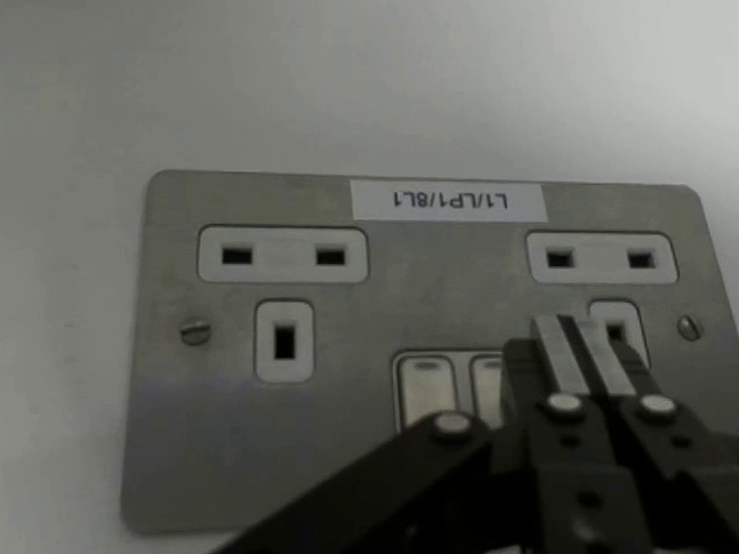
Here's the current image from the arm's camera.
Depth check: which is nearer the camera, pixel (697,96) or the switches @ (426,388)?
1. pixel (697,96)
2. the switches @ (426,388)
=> 2. the switches @ (426,388)
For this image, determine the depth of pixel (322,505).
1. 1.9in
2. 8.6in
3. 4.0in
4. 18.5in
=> 3. 4.0in
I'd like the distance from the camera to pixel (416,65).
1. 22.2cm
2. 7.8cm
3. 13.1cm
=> 1. 22.2cm
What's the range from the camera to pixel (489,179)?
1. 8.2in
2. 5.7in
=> 1. 8.2in
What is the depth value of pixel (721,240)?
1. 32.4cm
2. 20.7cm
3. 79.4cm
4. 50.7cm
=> 2. 20.7cm
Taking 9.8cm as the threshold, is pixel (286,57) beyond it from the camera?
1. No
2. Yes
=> 2. Yes
